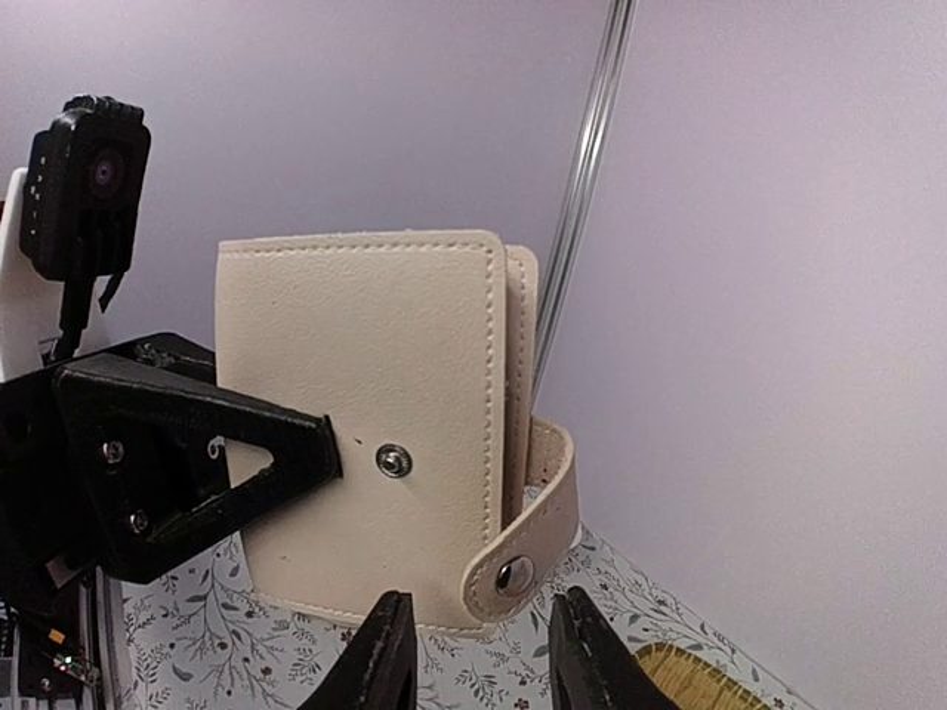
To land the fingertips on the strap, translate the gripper 1.3 cm right, 0.8 cm up and 1.4 cm forward.
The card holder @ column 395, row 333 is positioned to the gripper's left.
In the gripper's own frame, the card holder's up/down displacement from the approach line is 4.6 cm up.
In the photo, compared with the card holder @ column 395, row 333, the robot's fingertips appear lower.
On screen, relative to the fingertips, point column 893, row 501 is higher.
